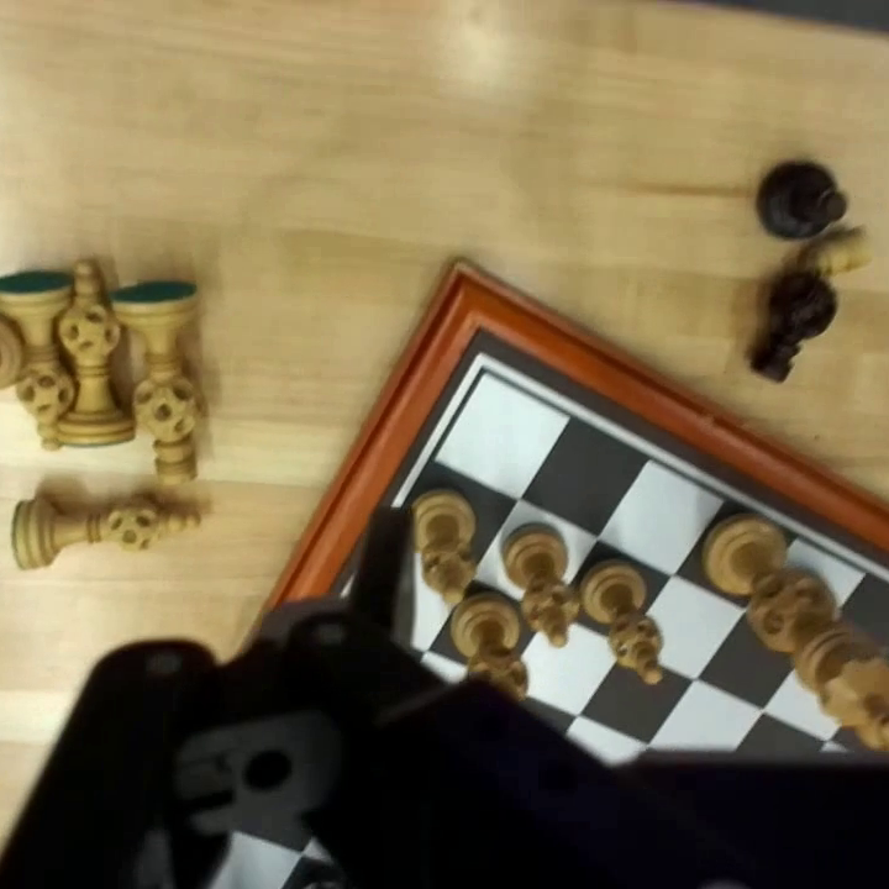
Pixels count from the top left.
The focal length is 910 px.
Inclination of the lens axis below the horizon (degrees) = 71
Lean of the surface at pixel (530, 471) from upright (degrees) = 89
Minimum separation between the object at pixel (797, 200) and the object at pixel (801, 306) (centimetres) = 1.4
